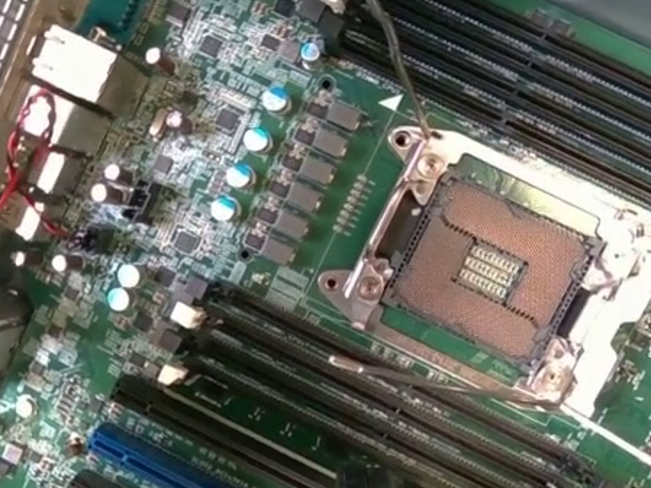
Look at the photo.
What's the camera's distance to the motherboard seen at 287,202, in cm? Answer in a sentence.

The range from the camera to the motherboard seen at 287,202 is 20.3 cm.

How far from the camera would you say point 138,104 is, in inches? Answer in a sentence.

The range from the camera to point 138,104 is 8.1 in.

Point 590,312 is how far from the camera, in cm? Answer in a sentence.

The camera sees point 590,312 at a depth of 19.2 cm.

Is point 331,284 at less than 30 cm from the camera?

Yes

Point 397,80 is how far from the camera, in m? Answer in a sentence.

From the lens, point 397,80 is about 0.198 m away.

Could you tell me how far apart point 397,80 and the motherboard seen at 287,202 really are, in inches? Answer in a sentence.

Going straight from point 397,80 to the motherboard seen at 287,202 covers 2.2 in.

